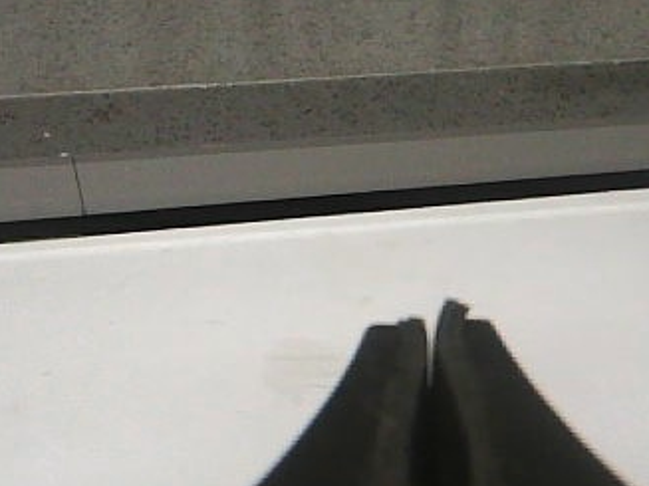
Tell me the distance from the viewpoint to point (193, 258). Measure in cm. Round it. Spell it out.

fifty-eight centimetres

What's the depth of point (554, 181) in this frame (cm)? Round it. Spell it out.

sixty-one centimetres

Need depth of point (76, 62) from the camera. Measure in cm. Round it. Spell it out.

fifty-seven centimetres

Distance of point (554, 181) relative to point (282, 248) (cm)? Round it. Spell it out.

eighteen centimetres

what is distance of point (322, 475) to the camera
Measure in cm. Round it. Spell it out.

eight centimetres

Check whether point (76, 254) lies at a greater depth than point (475, 356).

yes

